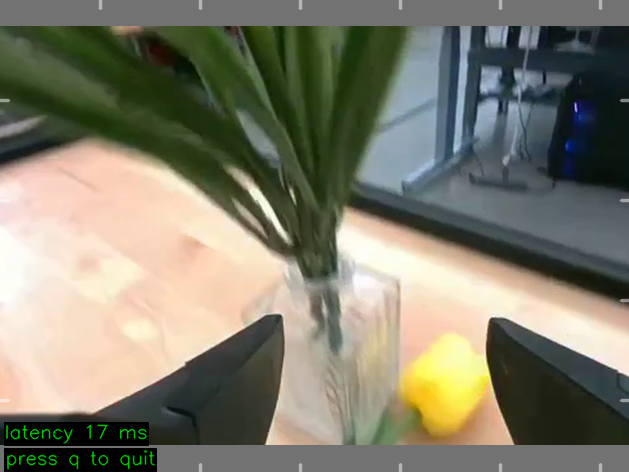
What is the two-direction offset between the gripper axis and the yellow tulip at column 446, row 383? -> 0.034 m right; 0.065 m down
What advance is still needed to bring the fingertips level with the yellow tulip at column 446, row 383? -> 0.062 m
